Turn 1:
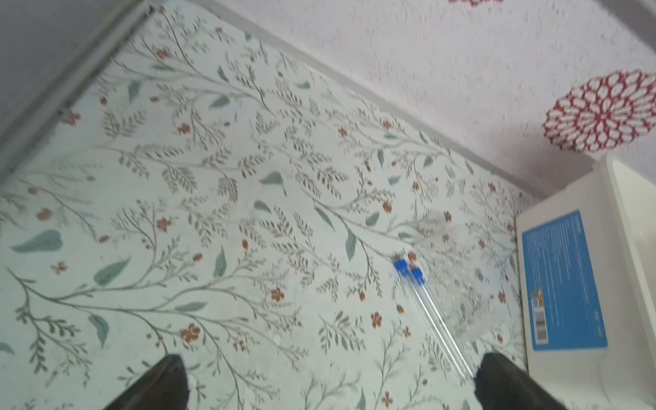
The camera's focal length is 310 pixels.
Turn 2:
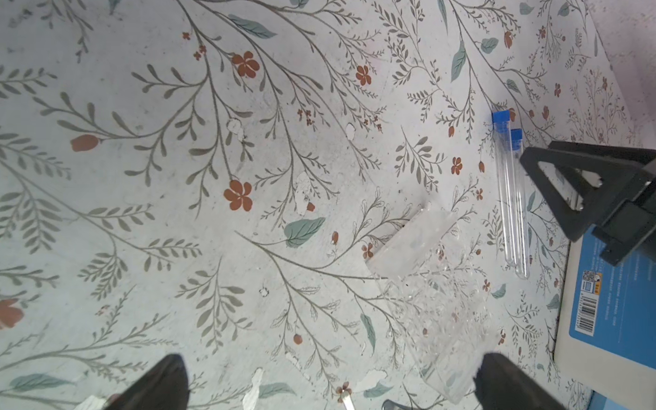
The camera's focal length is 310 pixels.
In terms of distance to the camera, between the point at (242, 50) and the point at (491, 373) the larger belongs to the point at (242, 50).
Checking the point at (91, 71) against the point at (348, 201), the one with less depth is the point at (91, 71).
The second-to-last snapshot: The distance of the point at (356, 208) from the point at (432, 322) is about 17.5 cm.
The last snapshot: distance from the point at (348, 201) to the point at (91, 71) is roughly 16.6 cm
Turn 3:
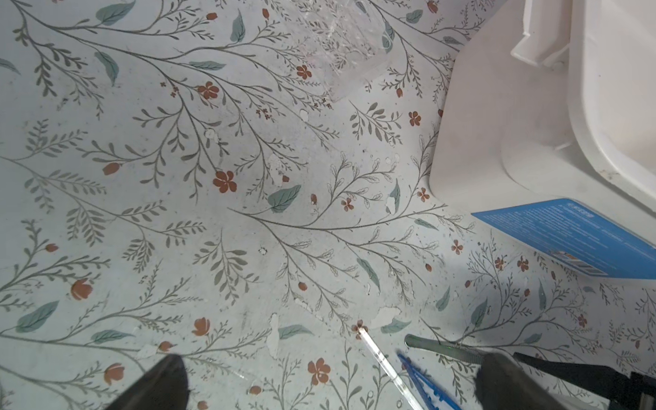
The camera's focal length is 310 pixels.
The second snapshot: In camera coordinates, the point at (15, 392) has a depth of 15.3 cm.
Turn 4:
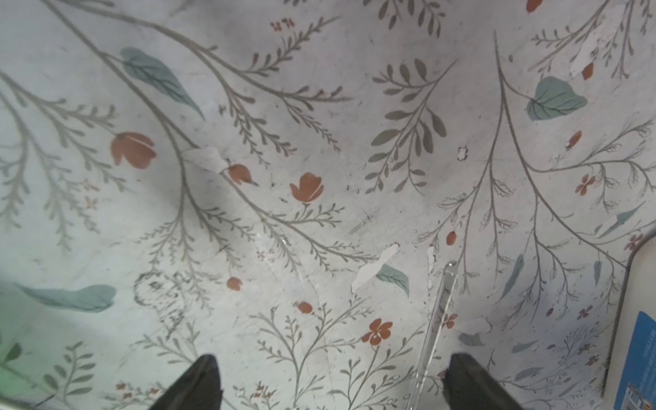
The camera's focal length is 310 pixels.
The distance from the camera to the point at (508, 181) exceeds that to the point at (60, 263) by 3.7 cm.
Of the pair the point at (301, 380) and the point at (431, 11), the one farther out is the point at (301, 380).
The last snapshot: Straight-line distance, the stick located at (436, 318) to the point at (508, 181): 8.6 cm.
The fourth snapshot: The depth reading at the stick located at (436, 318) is 18.5 cm.
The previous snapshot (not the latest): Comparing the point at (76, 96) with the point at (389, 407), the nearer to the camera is the point at (76, 96).
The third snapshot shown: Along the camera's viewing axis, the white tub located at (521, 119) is 20.7 cm out.
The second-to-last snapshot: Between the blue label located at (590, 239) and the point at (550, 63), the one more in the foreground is the point at (550, 63).
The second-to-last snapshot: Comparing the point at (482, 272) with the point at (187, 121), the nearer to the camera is the point at (187, 121).
